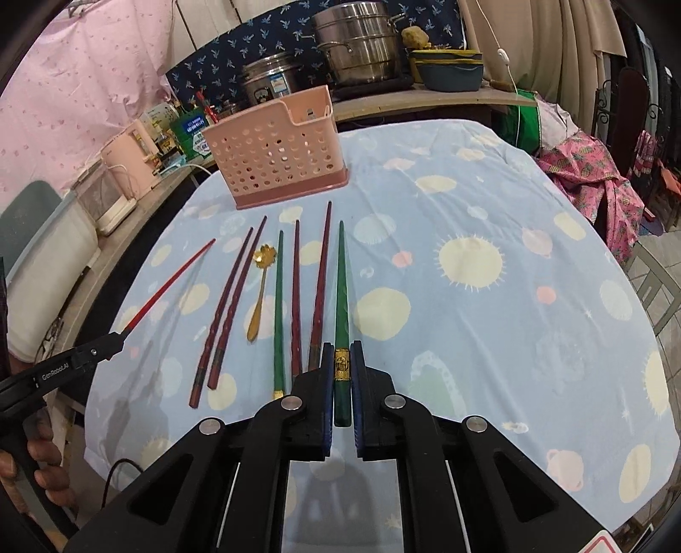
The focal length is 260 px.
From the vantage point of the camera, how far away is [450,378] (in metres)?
0.161

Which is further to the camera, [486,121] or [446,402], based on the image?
[486,121]

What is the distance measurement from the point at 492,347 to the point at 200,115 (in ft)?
3.154

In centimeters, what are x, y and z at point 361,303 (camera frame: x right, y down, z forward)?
(1.6, 1.4, 22.0)

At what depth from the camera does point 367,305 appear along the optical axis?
0.713ft

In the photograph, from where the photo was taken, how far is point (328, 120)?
0.291 metres

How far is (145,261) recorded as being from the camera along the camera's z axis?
1.294 ft

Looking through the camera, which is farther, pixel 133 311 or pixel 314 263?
pixel 133 311

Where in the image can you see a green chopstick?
(341, 297)

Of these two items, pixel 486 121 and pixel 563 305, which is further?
pixel 486 121

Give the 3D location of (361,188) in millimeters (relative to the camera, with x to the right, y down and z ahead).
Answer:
(26, -130, 337)

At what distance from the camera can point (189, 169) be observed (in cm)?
63.2

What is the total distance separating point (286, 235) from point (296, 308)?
116mm

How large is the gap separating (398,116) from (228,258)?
0.639 metres

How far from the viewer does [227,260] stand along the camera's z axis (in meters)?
0.311

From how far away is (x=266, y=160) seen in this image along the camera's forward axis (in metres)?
0.327

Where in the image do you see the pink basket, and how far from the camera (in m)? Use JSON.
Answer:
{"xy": [274, 149], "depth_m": 0.314}

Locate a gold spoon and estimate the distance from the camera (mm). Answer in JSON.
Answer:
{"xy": [255, 325], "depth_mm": 229}

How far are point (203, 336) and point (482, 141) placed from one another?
0.518 meters

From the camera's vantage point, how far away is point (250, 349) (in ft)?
0.714
